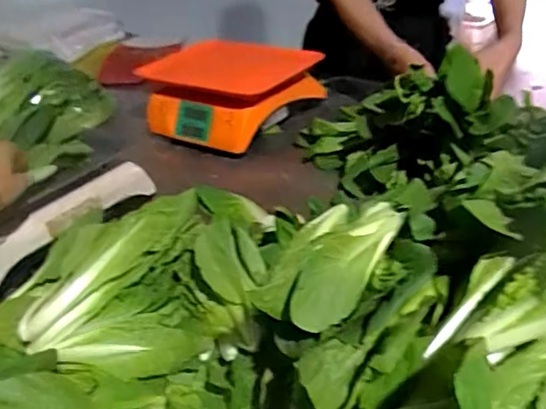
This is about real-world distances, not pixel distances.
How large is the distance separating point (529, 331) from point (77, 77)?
1.135 m

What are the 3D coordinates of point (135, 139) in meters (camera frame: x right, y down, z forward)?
(-0.295, -0.140, 1.210)

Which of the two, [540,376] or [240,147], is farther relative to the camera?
[240,147]

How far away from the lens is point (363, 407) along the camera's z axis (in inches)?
15.14

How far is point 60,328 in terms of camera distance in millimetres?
567

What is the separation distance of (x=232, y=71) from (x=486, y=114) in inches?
25.38

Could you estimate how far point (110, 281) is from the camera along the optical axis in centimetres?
58.3

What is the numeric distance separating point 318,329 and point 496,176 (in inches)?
6.71

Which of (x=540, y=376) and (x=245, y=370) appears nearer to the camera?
(x=540, y=376)

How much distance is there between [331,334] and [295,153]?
688mm

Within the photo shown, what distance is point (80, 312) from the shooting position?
0.575m

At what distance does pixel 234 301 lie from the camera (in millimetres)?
556

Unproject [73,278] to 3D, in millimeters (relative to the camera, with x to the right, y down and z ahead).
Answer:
(-201, 75, 572)

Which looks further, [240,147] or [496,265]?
[240,147]

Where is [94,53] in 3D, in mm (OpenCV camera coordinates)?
(-593, -504, 1881)

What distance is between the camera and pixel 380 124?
35.17 inches

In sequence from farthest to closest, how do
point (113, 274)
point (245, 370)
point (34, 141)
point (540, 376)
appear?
point (34, 141), point (113, 274), point (245, 370), point (540, 376)

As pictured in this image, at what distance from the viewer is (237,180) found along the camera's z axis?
1.007 meters

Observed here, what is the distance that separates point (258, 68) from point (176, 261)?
2.286ft

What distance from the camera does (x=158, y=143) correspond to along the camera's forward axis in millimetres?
1156

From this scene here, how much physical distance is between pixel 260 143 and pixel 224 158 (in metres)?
0.094

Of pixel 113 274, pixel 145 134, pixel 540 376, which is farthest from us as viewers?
pixel 145 134

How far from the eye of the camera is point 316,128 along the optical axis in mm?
1011
